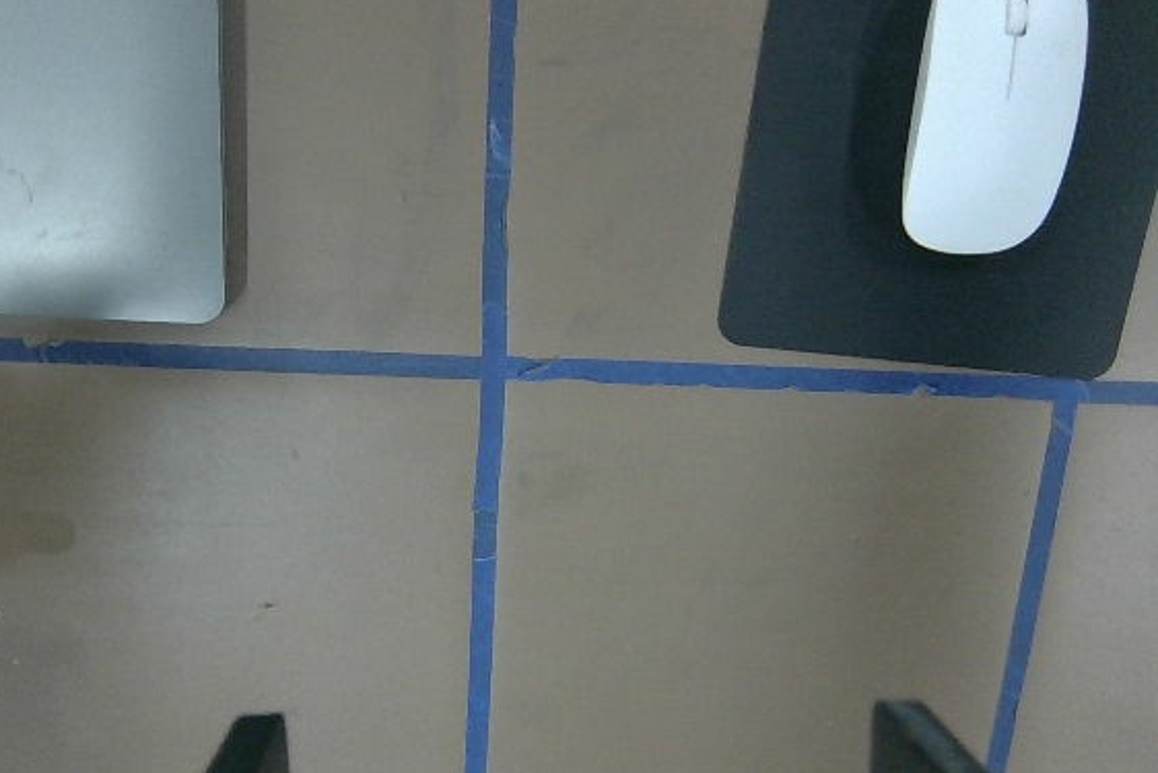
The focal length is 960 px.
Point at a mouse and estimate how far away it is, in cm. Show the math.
Position in the image: (996, 110)
Edges: (918, 86), (1078, 113)
Size in pixels = √((1078 - 918)² + (113 - 86)²) = 162 px
Physical size ≈ 6.0 cm
Distance from the camera = focal length × physical size / size in pixels = 960 × 6.0 / 162 = 35.6 cm
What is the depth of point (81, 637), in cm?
42.2
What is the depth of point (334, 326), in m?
0.388
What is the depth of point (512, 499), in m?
0.407
